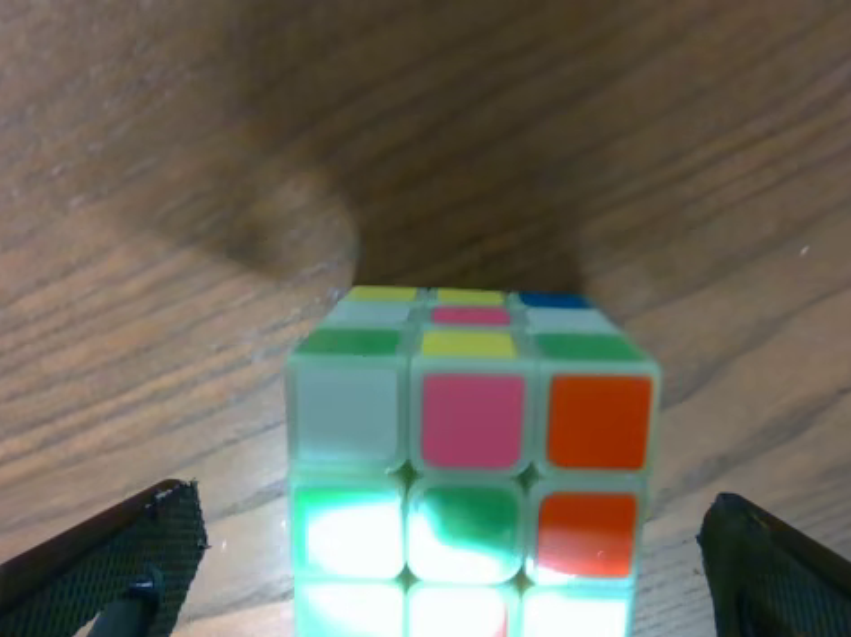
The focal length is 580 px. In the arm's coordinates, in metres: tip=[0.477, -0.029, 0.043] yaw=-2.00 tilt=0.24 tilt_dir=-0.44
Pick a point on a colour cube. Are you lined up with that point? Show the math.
Colour cube: pixel (474, 395)
Where the gripper would land: (445, 534)
Gap right in the picture ≈ 0.004 m
Gap up in the picture ≈ 0.025 m
Picture right, in the arm's axes = (cos(yaw), sin(yaw)) = (cos(-2.00), sin(-2.00)) = (-0.416, -0.909)
Picture up, in the arm's axes = (-sin(yaw), cos(yaw)) = (0.909, -0.416)
Move = gap right × picture right + gap up × picture up = 0.004 × (-0.416, -0.909) + 0.025 × (0.909, -0.416) = (0.021, -0.014) m
Target = tip + move = (0.477, -0.029) + (0.021, -0.014) = (0.498, -0.043) m
Distance to move = √(0.021² + (-0.014)²) = 0.025 m
Lined up (within 0.02 m)? 0.025 ≥ 0.02, so no
